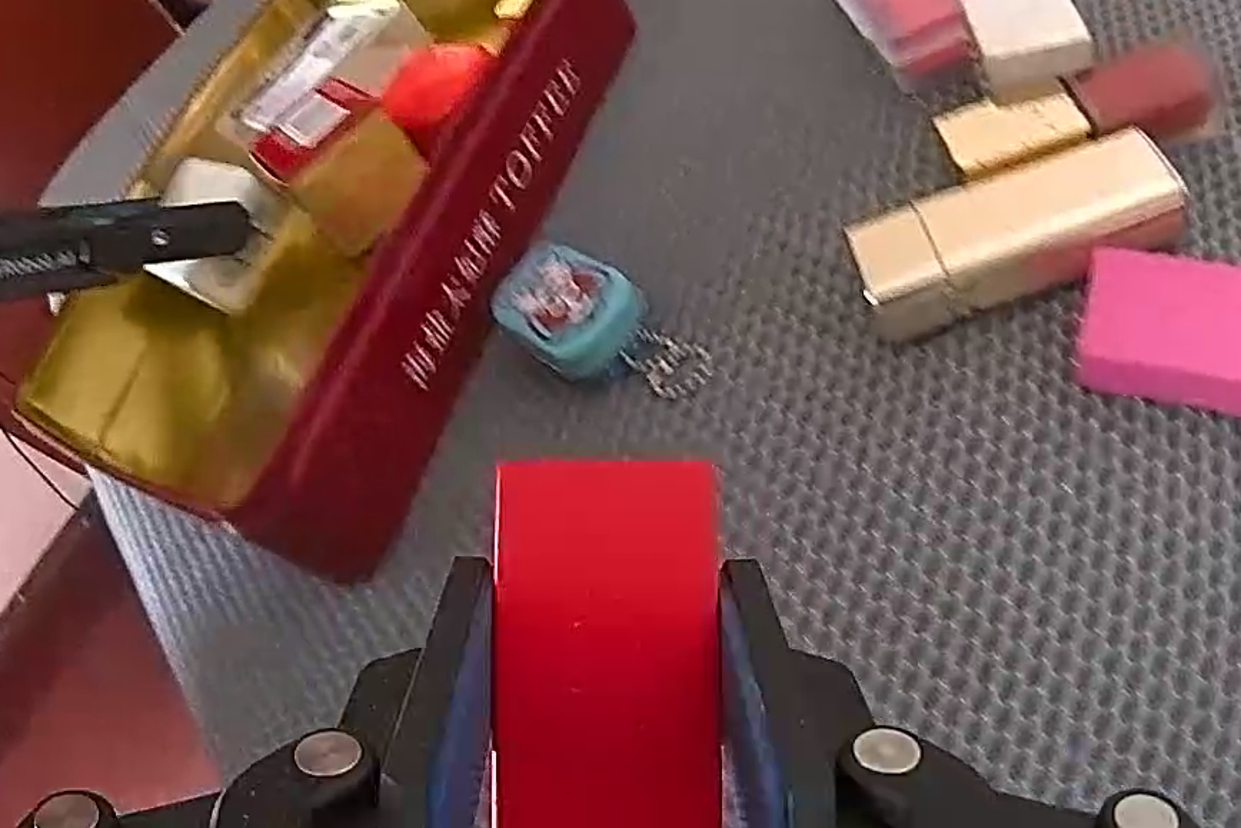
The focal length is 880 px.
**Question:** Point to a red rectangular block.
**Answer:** (605, 675)

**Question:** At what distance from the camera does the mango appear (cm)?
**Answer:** Not found.

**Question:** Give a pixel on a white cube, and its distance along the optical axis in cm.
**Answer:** (1028, 36), 20.1 cm

